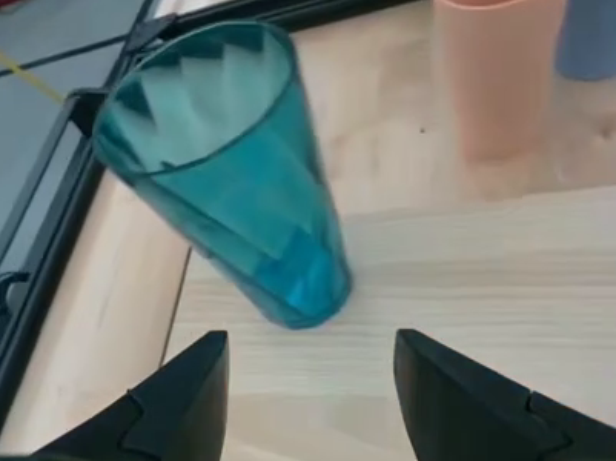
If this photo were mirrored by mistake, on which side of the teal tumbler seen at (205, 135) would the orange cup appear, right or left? left
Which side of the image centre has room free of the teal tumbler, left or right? right
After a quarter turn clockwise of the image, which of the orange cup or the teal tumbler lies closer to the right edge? the orange cup
